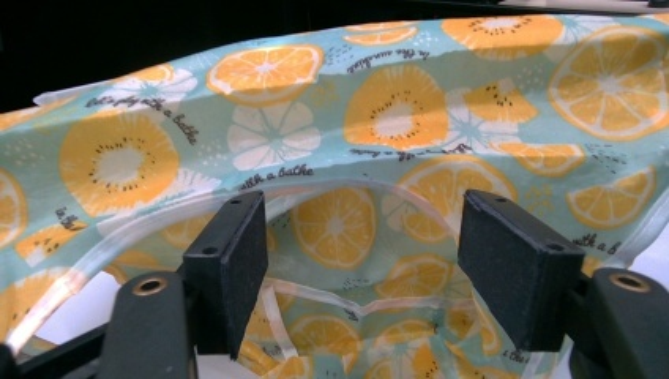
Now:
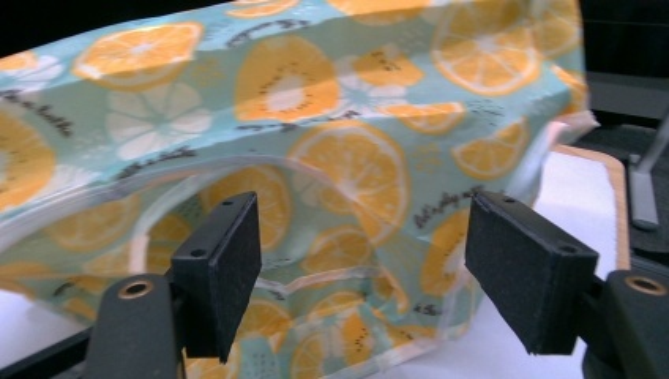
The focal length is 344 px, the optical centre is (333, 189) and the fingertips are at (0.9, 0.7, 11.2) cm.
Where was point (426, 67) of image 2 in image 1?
[541, 104]
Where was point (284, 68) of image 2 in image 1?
[397, 96]
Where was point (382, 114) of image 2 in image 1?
[496, 151]
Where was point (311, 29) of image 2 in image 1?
[430, 60]
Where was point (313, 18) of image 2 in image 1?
[432, 49]
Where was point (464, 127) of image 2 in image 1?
[583, 172]
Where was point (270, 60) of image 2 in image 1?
[385, 87]
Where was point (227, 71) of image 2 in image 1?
[343, 95]
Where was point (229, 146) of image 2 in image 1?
[345, 168]
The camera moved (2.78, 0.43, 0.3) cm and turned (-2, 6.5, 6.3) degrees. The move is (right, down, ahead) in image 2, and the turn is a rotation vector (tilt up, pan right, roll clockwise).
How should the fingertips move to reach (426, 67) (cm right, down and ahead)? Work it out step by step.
In image 1: (541, 104)
Lens distortion: small
Corrected for the turn = (541, 104) rotated by (2, -6.5, -6.3) degrees = (482, 77)
Parallax in x = 482 - 426 = 56 px
Pixels from centre = 482 - 333 = 149 px
Depth = (focal length · move right - pixels from centre · move ahead) / parallax = (344 · 2.78 - 149 · 0.3) / 56 = (956.32 - 44.7) / 56 = 911.62 / 56 = 16.3 cm
Right of the camera = (x - centre x) · depth / focal length = (426 - 333) · 16.3 / 344 = 4.4 cm
Down from the camera = (y - centre y) · depth / focal length = (67 - 189) · 16.3 / 344 = -5.8 cm
Offset = (right, down, depth) - fingertips = (4.4, -5.8, 16.3) - (0.9, 0.7, 11.2) = (3.5, -6.5, 5.1) cm
Between the fingers? no
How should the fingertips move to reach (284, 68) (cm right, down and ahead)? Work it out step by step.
In image 1: (397, 96)
Lens distortion: small
Corrected for the turn = (397, 96) rotated by (2, -6.5, -6.3) degrees = (347, 80)
Parallax in x = 347 - 284 = 63 px
Pixels from centre = 347 - 333 = 14 px
Depth = (focal length · move right - pixels from centre · move ahead) / parallax = (344 · 2.78 - 14 · 0.3) / 63 = (956.32 - 4.2) / 63 = 952.12 / 63 = 15.1 cm
Right of the camera = (x - centre x) · depth / focal length = (284 - 333) · 15.1 / 344 = -2.2 cm
Down from the camera = (y - centre y) · depth / focal length = (68 - 189) · 15.1 / 344 = -5.3 cm
Offset = (right, down, depth) - fingertips = (-2.2, -5.3, 15.1) - (0.9, 0.7, 11.2) = (-3.1, -6.0, 3.9) cm
Between the fingers? no
